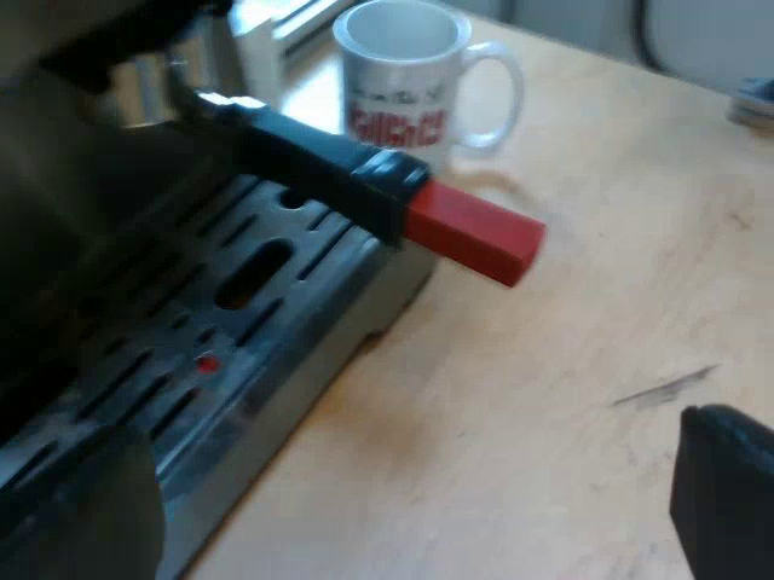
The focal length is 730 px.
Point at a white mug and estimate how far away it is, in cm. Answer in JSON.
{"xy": [399, 73], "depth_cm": 43.5}
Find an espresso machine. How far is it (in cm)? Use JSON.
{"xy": [73, 206], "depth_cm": 34.9}
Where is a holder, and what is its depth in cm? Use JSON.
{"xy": [315, 163], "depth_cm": 26.0}
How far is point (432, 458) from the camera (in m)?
0.36
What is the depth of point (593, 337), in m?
0.42
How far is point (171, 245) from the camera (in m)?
0.37
